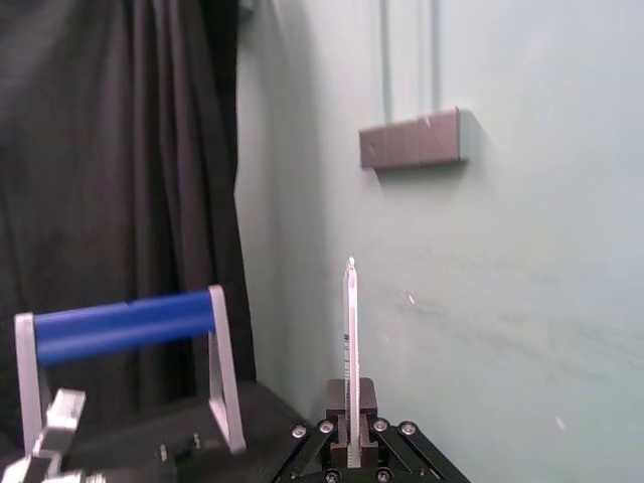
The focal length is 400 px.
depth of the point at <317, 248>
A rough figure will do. The z-distance from the camera to the point at <317, 248> is 117 centimetres.
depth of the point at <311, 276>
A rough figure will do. The z-distance from the camera to the point at <311, 276> is 121 centimetres.
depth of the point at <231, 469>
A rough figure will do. The z-distance from the camera to the point at <231, 469> is 64 centimetres.
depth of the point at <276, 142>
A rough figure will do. The z-distance from the camera to the point at <276, 142> is 129 centimetres.
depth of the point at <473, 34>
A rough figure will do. The z-distance from the camera to the point at <473, 34> is 68 centimetres.
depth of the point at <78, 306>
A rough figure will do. The z-distance from the camera to the point at <78, 306> is 121 centimetres.
